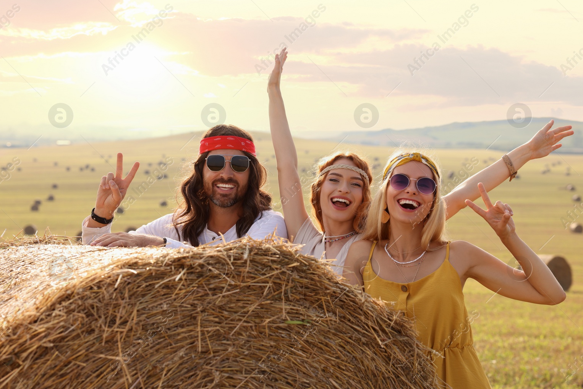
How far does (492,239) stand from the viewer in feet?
106

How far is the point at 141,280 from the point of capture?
8.32ft

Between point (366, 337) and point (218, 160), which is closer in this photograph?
point (366, 337)

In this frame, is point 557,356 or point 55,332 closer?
point 55,332

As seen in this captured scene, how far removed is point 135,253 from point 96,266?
0.71 feet

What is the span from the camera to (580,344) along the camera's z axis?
9.82 metres

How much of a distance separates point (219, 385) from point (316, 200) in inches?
95.1

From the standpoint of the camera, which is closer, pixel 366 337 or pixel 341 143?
pixel 366 337

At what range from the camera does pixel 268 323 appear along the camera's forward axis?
268 centimetres

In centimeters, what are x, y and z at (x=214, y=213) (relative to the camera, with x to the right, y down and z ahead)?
(-86, 21, 537)

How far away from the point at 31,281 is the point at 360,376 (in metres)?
2.12

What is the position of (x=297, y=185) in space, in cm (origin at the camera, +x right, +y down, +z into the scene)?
(5, -9, 477)

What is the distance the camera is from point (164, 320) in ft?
8.35

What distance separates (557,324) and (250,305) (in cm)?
1183

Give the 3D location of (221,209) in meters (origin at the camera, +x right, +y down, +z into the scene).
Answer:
(-0.77, 0.17, 5.31)

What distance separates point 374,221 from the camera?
12.6 feet

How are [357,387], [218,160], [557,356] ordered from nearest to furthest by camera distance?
[357,387], [218,160], [557,356]

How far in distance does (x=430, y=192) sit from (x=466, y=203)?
337mm

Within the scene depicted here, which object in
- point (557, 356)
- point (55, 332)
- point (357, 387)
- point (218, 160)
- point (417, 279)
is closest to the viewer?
point (55, 332)

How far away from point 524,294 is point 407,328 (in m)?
1.05

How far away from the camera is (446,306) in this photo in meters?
3.40

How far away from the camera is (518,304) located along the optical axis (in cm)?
1510

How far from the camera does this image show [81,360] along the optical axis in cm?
245
